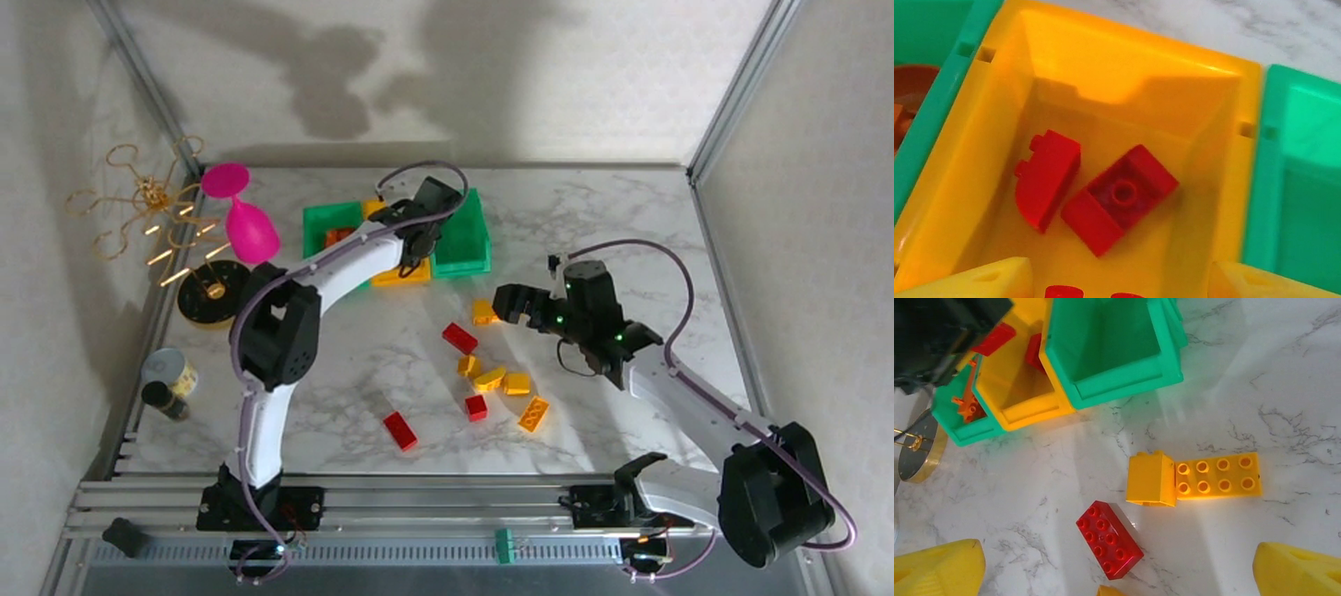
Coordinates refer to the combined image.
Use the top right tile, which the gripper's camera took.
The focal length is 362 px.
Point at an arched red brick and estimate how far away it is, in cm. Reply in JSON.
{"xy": [1049, 191], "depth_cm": 17.8}
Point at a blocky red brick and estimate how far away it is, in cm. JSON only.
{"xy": [1120, 199], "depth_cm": 19.3}
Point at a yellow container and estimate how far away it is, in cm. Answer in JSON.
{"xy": [1129, 75], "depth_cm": 17.7}
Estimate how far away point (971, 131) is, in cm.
14.4
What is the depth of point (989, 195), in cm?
18.2
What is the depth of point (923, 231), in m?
0.128
